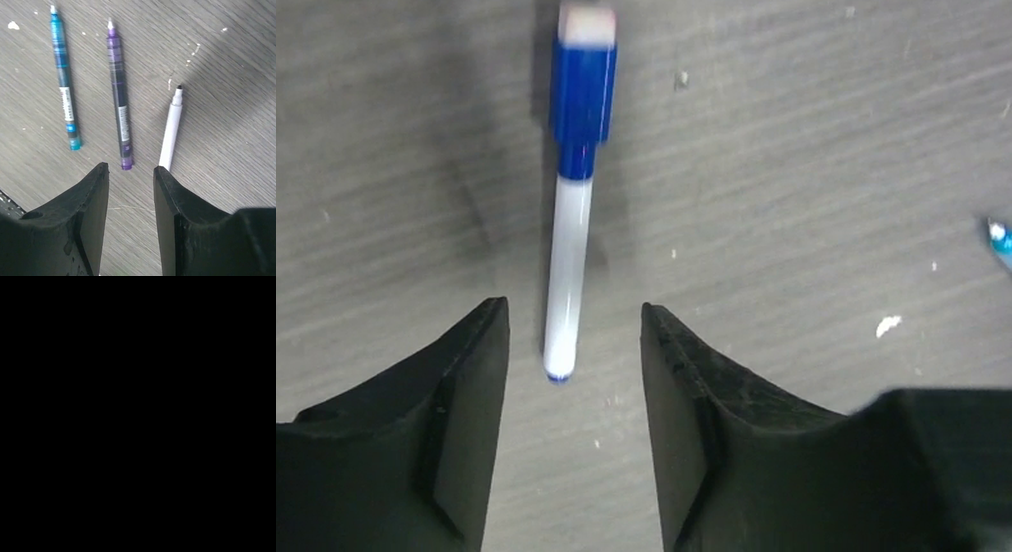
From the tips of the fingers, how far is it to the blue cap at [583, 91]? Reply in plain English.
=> 2.3 inches.
